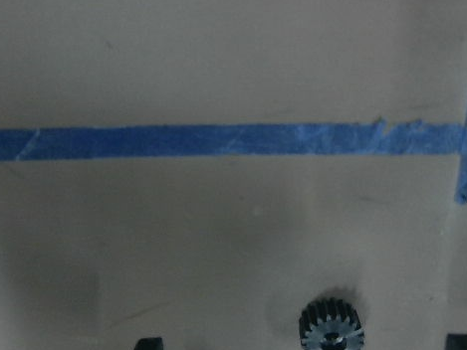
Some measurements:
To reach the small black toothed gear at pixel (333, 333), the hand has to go right.
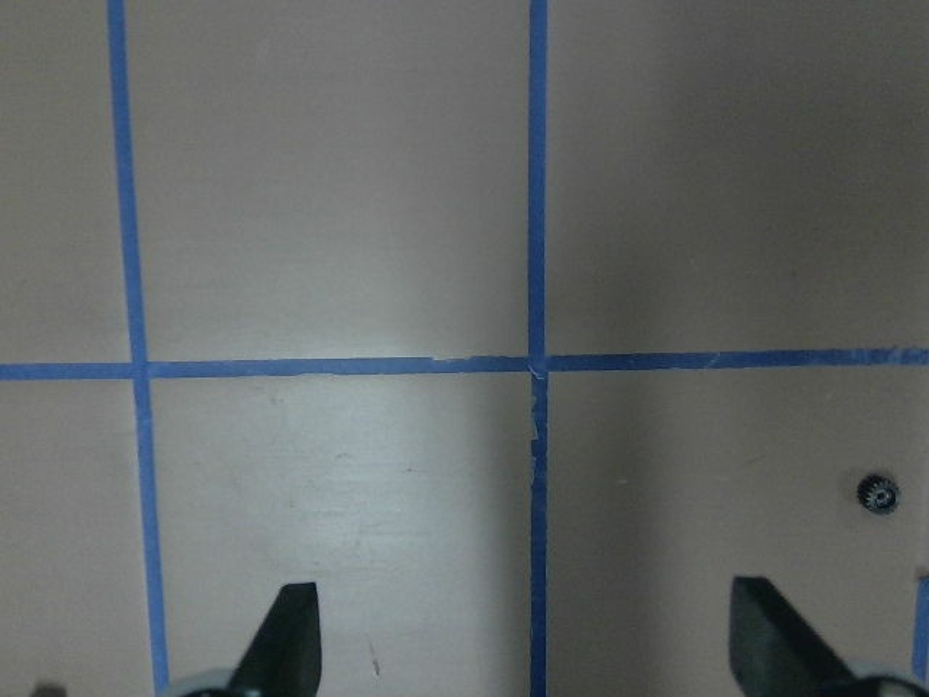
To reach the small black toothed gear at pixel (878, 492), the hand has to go right.
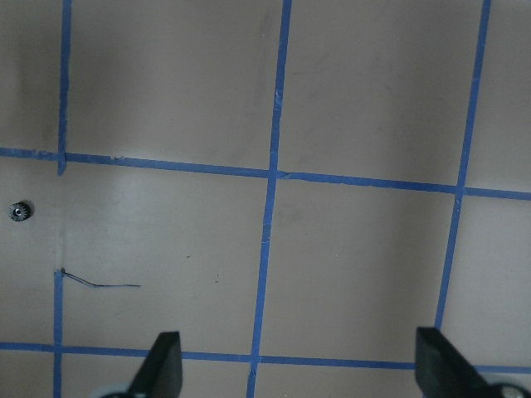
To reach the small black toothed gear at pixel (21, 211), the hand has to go left.
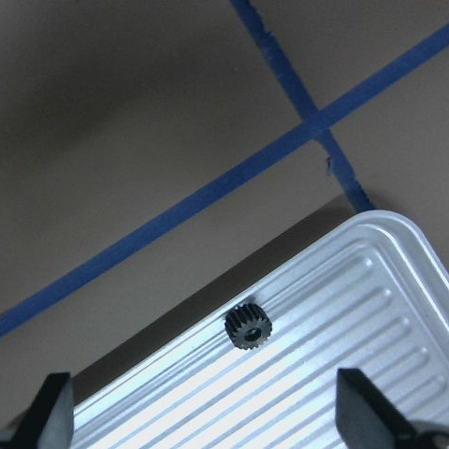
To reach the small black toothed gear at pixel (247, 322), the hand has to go right.
